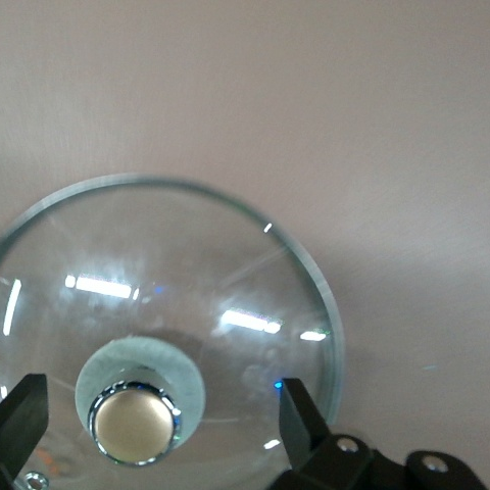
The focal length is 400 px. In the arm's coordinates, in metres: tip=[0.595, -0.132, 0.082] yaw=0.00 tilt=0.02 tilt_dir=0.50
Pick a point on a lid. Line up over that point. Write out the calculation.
Lid: pixel (163, 305)
Going straight down, the gripper lands at: (166, 370)
Offset right in the image ≈ -0.003 m
Offset up in the image ≈ 0.022 m
Image right, in the arm's axes = (cos(yaw), sin(yaw)) = (cos(0.00), sin(0.00)) = (1.000, 0.000)
Image up, in the arm's axes = (-sin(yaw), cos(yaw)) = (0.000, 1.000)
Move = offset right × image right + offset up × image up = -0.003 × (1.000, 0.000) + 0.022 × (0.000, 1.000) = (-0.003, 0.022) m
Target = tip + move = (0.595, -0.132) + (-0.003, 0.022) = (0.592, -0.110) m
Length of the move = √((-0.003)² + 0.022²) = 0.022 m
Lined up to begin with (within 0.02 m)? 0.022 ≥ 0.02, so no
